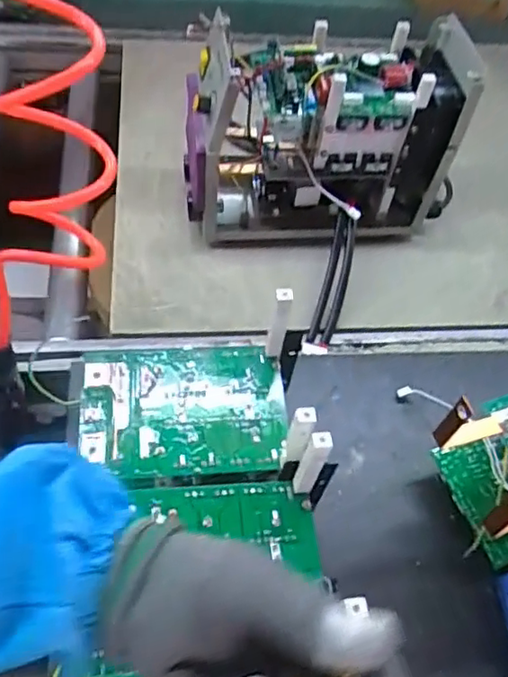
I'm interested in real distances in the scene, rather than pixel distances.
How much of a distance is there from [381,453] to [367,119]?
366 mm

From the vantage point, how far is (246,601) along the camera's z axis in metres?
0.27

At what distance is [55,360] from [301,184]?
36.5cm

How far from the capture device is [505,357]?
720mm

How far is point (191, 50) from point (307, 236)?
47.7 centimetres

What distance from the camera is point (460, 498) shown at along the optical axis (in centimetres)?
57.1

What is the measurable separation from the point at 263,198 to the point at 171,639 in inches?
23.67

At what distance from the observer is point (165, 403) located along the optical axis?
0.50 metres

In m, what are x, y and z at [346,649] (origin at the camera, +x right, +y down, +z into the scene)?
(0.038, 0.129, 0.256)

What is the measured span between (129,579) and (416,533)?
0.39 meters

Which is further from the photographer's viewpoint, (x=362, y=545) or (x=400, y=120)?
(x=400, y=120)

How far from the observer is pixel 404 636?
54.0 cm

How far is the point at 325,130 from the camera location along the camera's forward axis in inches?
26.36

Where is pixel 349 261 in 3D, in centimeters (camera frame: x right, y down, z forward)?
(11.9, -9.7, 75.4)

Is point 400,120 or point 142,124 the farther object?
point 142,124

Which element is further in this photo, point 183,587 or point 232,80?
point 232,80

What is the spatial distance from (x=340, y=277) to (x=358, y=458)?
23.1 centimetres

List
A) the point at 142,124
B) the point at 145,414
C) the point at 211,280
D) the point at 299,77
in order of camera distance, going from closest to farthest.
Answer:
the point at 145,414, the point at 299,77, the point at 211,280, the point at 142,124

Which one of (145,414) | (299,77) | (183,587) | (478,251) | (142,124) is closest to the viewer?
(183,587)

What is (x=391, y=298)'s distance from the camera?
75.5 cm

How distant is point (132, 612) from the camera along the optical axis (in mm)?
280

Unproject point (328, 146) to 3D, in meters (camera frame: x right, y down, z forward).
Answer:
(0.086, -0.222, 0.692)

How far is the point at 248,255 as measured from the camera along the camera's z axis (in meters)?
0.76
